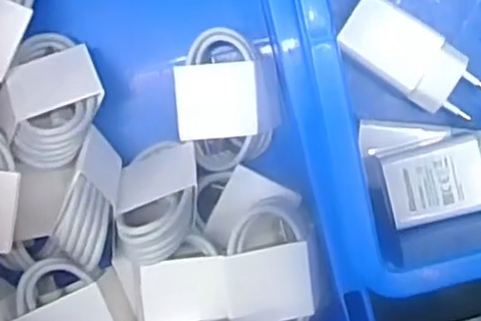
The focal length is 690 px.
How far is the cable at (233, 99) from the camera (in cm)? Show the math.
Endpoints: (224, 27), (224, 171)
True size ≈ 7.1 cm
Size in pixels = 171 − 27 = 144 px
Distance from the camera = focal length × true size ÷ size in pixels = 690 × 7.1 ÷ 144 = 34.0 cm
